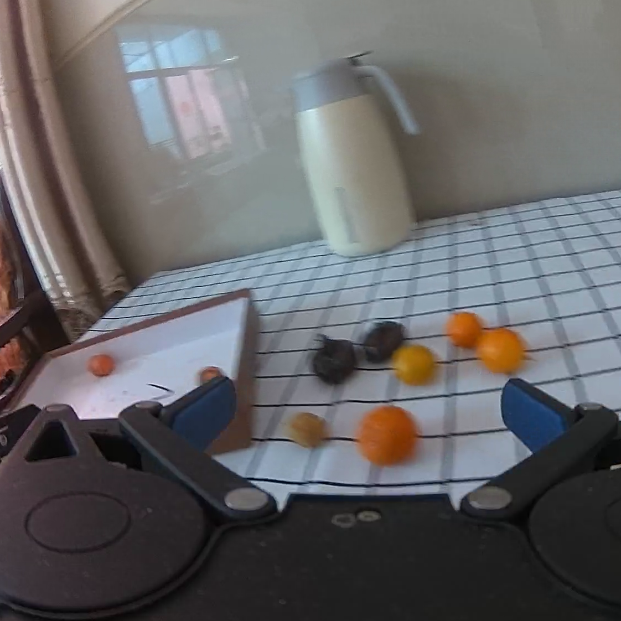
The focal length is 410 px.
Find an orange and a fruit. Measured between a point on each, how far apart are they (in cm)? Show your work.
Orange: at (387, 433), depth ≈ 23.6 cm
Fruit: at (412, 361), depth ≈ 30.3 cm
Offset across the image ≈ 3.8 cm
Depth offset = 30.3 − 23.6 = 6.7 cm
Total distance = √(offset across the image² + depth offset²) = √(3.8² + 6.7²) = 7.7 cm
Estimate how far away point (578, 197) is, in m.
0.563
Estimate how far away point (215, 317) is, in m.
0.457
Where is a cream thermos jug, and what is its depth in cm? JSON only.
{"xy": [347, 148], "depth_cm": 50.7}
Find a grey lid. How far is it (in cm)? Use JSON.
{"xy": [331, 81], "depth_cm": 47.8}
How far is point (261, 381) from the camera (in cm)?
36.8
